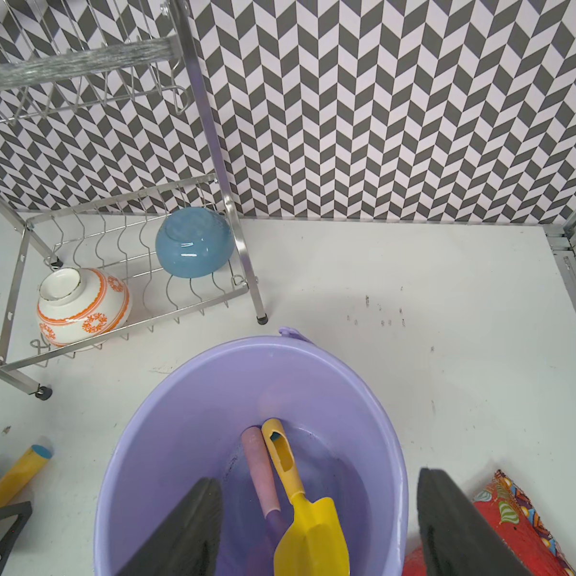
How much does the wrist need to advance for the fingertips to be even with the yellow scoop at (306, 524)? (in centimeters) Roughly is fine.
11 cm

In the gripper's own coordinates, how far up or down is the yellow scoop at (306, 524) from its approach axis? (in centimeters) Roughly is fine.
Down 21 cm

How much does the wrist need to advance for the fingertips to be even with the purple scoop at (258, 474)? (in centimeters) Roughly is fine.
16 cm

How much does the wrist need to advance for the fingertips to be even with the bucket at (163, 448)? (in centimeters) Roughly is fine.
12 cm

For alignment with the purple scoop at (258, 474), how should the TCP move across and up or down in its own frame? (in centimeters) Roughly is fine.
Left 5 cm; down 21 cm

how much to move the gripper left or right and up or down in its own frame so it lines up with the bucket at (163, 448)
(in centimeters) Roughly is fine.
Left 11 cm; down 13 cm

